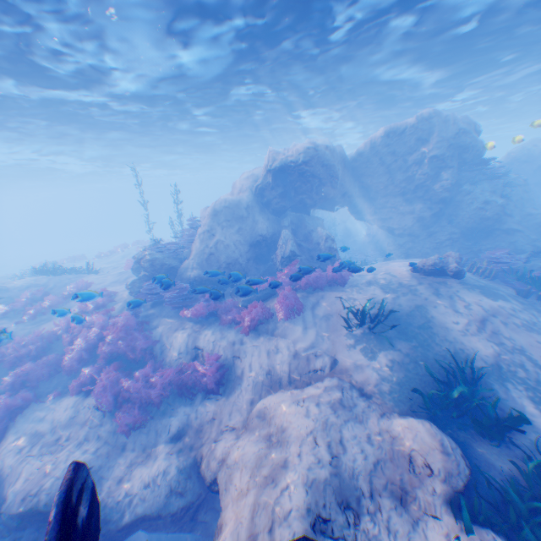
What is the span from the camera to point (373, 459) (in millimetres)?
5668

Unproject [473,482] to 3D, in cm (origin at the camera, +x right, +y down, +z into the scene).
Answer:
(402, 419, 536)

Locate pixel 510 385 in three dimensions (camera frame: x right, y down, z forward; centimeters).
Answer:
(626, 298, 704)

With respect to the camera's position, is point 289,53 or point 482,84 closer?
point 289,53

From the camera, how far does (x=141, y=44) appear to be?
36.9 feet

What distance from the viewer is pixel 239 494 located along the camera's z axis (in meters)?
5.40

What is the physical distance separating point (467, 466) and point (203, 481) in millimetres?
6604

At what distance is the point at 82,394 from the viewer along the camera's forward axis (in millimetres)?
10023

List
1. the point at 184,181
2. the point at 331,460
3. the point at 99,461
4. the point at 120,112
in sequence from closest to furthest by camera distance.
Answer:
the point at 331,460 → the point at 99,461 → the point at 120,112 → the point at 184,181

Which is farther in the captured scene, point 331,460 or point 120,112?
point 120,112

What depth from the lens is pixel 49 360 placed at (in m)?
11.1

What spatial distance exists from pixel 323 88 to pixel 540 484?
67.7 feet

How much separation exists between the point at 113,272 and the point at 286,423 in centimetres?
1938

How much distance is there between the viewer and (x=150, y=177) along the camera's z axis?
56875 mm

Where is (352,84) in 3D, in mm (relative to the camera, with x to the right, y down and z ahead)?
(5339, -12199, 17703)

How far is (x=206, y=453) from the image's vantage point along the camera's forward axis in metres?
7.35

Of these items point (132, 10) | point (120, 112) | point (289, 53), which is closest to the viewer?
point (132, 10)

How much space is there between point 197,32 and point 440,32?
11.2 meters

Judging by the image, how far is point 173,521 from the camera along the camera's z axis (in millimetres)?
7387

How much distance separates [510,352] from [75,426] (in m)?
13.7

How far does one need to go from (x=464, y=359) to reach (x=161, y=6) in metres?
14.9

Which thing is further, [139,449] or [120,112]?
[120,112]

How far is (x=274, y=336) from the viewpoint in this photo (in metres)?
10.1
